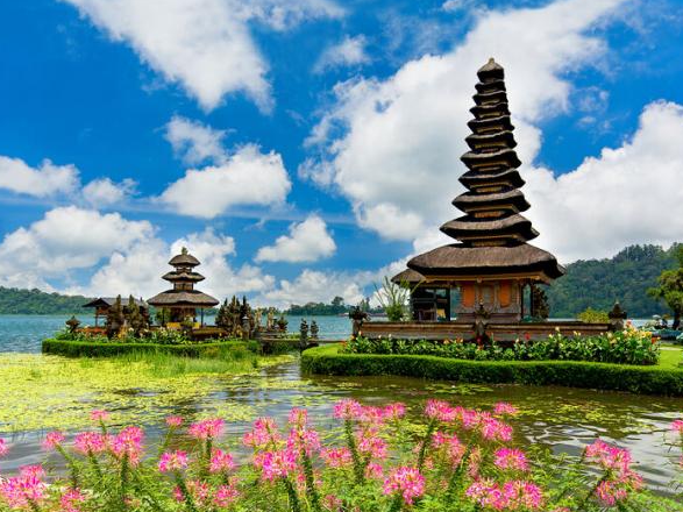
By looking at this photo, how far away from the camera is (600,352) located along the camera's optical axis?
57.3 ft

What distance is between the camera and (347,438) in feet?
12.1

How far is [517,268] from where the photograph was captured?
23.7 m

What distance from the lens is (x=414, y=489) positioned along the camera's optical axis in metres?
2.83

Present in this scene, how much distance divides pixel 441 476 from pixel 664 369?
1417cm

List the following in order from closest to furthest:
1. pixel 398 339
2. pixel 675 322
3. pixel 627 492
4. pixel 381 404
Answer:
pixel 627 492 < pixel 381 404 < pixel 398 339 < pixel 675 322

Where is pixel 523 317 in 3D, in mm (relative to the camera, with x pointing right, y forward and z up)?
(8633, 25952, -2910)

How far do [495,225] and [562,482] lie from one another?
23615 mm

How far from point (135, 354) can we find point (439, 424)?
25.9 meters

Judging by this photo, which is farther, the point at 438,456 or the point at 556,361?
the point at 556,361

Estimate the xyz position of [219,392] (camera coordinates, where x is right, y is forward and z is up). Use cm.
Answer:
(-375, 1672, -420)

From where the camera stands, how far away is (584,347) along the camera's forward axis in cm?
1776

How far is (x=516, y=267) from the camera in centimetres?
2357

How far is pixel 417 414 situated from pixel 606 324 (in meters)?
10.2

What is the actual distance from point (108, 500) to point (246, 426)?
820 centimetres

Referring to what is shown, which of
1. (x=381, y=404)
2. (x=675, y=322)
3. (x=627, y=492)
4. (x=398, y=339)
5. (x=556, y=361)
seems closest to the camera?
(x=627, y=492)

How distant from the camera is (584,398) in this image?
15.0m

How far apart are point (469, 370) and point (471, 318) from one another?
8.20 meters

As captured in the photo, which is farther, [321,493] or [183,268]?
[183,268]

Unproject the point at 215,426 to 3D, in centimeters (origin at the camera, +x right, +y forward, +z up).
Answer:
(-80, 346, -108)

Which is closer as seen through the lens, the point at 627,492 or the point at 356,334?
the point at 627,492

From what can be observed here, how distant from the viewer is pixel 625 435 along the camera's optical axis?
10.5m

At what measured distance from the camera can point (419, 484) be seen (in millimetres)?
2840
